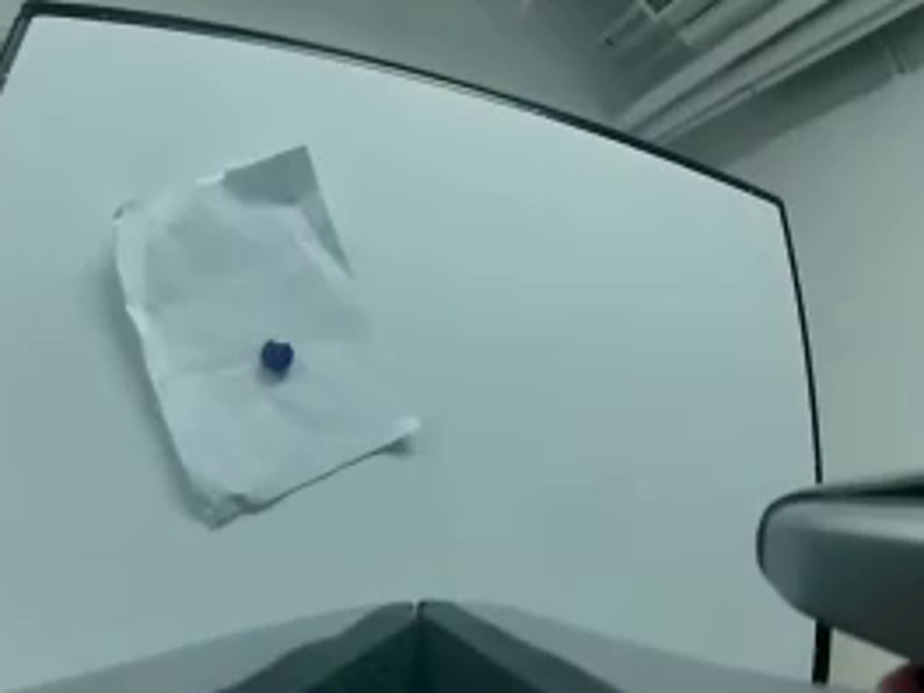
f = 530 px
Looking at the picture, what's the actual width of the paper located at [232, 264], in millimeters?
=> Probably around 197 millimeters.
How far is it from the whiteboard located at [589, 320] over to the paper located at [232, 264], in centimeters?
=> Estimated: 39.4 centimeters.
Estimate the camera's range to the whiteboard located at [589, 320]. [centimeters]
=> Roughly 59.4 centimeters from the viewpoint.
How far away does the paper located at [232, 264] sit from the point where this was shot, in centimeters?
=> Close to 46.0 centimeters.
